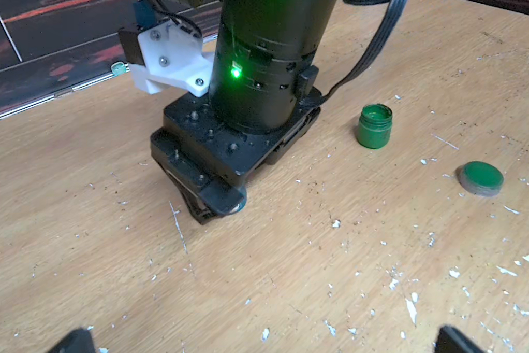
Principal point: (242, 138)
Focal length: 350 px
What move, in cm along the camera axes (x right, y down, z forward), would bring the gripper's fingertips exactly to the green lid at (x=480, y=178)?
=> (19.8, -2.4, 21.4)
Give the position of the small dark cylindrical paint jar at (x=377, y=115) in the camera frame (x right, y down, z forward), in cm.
=> (12.3, -3.0, 35.7)
